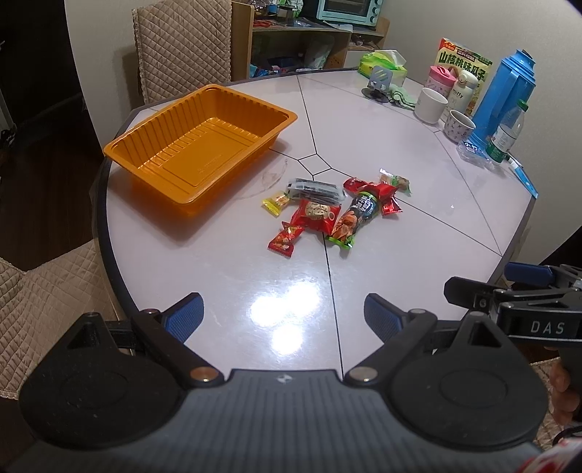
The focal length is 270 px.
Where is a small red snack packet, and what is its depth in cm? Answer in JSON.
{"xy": [282, 243], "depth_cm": 36.3}
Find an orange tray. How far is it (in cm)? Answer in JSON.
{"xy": [191, 148], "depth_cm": 46.9}
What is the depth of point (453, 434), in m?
0.03
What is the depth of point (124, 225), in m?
0.36
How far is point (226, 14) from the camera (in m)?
0.90
